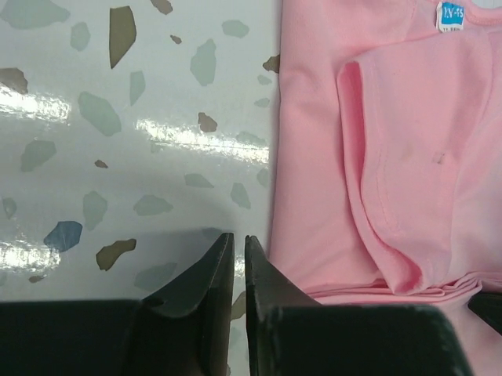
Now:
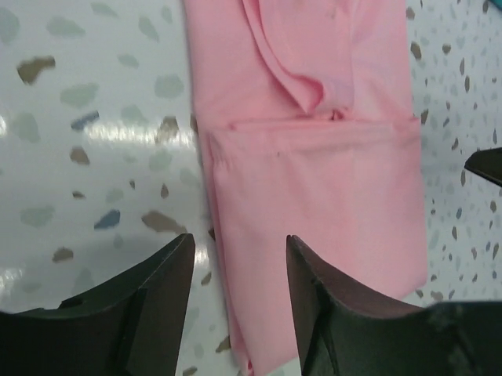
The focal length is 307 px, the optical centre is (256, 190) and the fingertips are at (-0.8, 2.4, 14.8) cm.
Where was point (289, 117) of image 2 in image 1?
[367, 285]
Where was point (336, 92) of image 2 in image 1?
[433, 276]
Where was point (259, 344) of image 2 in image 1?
out of view
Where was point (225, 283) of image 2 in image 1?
out of view
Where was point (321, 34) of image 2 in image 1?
[423, 186]
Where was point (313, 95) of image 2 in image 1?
[404, 271]
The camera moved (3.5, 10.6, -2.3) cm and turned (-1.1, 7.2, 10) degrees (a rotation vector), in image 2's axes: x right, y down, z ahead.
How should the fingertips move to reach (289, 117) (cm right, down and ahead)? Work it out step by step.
Same point in image 1: (367, 285)
Lens distortion: small
With the camera's turn undone = (367, 285) rotated by (1.1, -7.2, -10) degrees = (338, 259)
Parallax in y = 259 - 117 = 142 px
Pixels from centre = 259 - 190 = 69 px
Depth = (focal length * move down - pixels from centre * move ahead) / parallax = (307 * 10.6 - 69 * (-2.3)) / 142 = (3254.2 - (-158.7)) / 142 = 3412.9 / 142 = 24.0 cm
Right of the camera = (x - centre x) * depth / focal length = (289 - 256) * 24.0 / 307 = 2.6 cm
Down from the camera = (y - centre y) * depth / focal length = (117 - 190) * 24.0 / 307 = -5.7 cm
Offset = (right, down, depth) - fingertips = (2.6, -5.7, 24.0) - (-0.8, 2.4, 14.8) = (3.4, -8.1, 9.2) cm
Between the fingers? no
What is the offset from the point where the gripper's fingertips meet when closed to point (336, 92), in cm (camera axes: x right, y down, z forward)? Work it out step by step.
Same point in image 1: (433, 276)
Lens distortion: small
With the camera's turn undone = (433, 276) rotated by (1.1, -7.2, -10) degrees = (395, 238)
Parallax in y = 238 - 92 = 146 px
Pixels from centre = 238 - 190 = 48 px
Depth = (focal length * move down - pixels from centre * move ahead) / parallax = (307 * 10.6 - 48 * (-2.3)) / 146 = (3254.2 - (-110.4)) / 146 = 3364.6 / 146 = 23.0 cm
Right of the camera = (x - centre x) * depth / focal length = (336 - 256) * 23.0 / 307 = 6.0 cm
Down from the camera = (y - centre y) * depth / focal length = (92 - 190) * 23.0 / 307 = -7.3 cm
Offset = (right, down, depth) - fingertips = (6.0, -7.3, 23.0) - (-0.8, 2.4, 14.8) = (6.8, -9.7, 8.2) cm
Between the fingers? no
